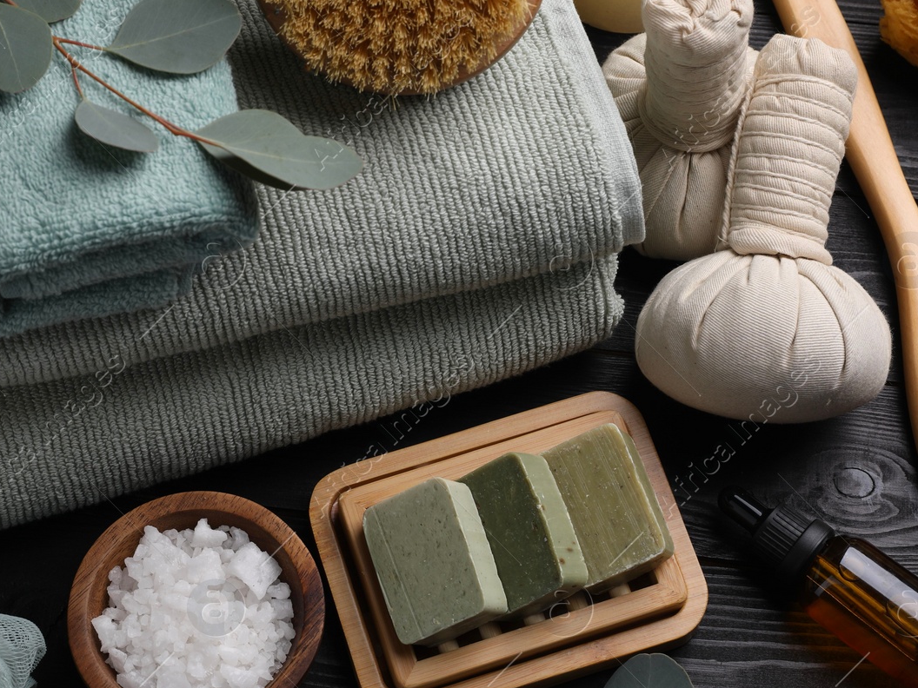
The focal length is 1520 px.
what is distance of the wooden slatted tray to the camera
572 mm

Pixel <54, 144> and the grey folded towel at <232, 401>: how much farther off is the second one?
98 mm

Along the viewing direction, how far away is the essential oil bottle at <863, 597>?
587 mm

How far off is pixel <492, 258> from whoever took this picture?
542 mm

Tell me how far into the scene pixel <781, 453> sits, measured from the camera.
616 mm

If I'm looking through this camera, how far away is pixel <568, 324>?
593 mm

